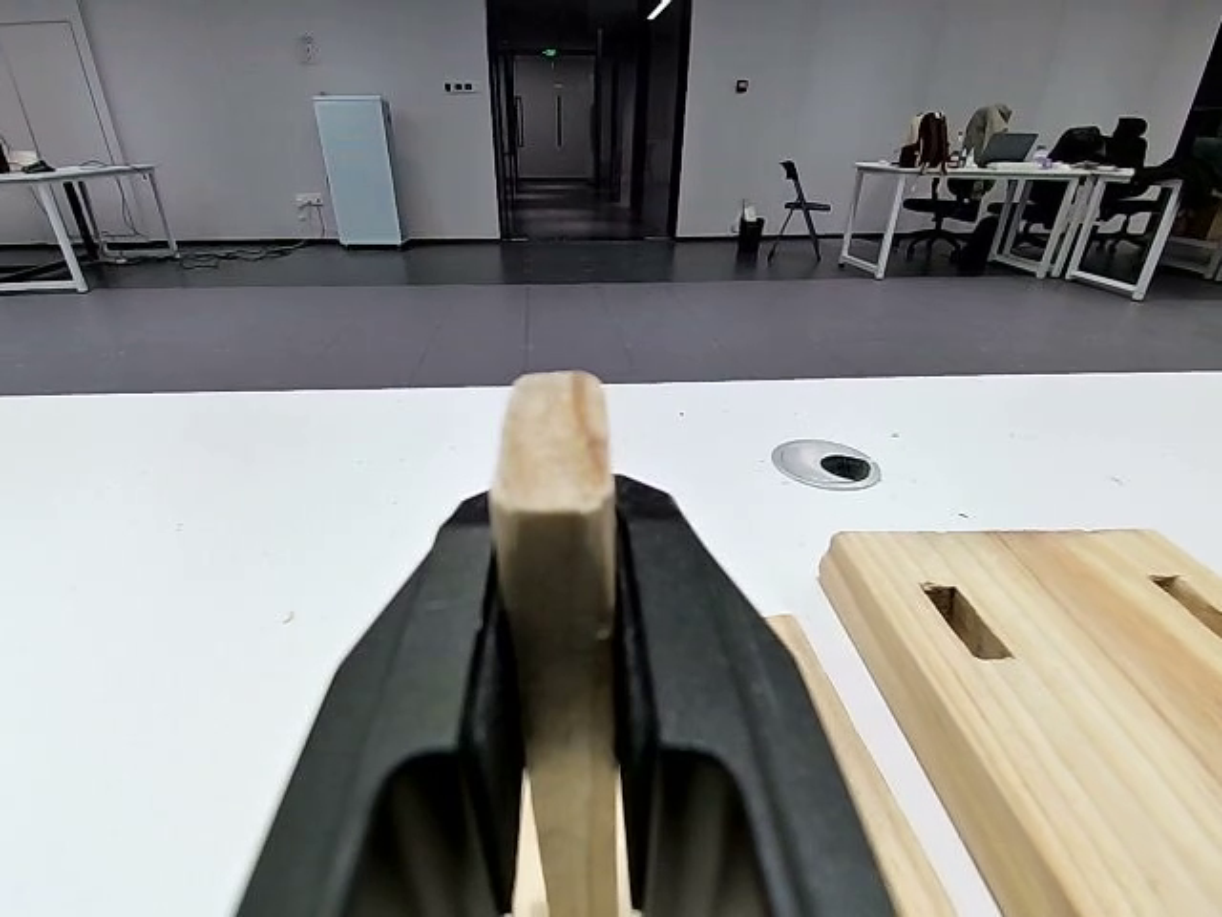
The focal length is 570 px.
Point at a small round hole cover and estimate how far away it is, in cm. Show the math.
Location: (816, 463)
Edge pixels: (772, 454), (878, 475)
Apparent span = √((878 − 772)² + (475 − 454)²) = 108 px
Physical span ≈ 6.2 cm
Depth = focal length × physical span / apparent span = 570 × 6.2 / 108 = 32.7 cm
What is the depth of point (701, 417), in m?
0.402
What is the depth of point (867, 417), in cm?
40.6
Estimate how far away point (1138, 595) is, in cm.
22.0
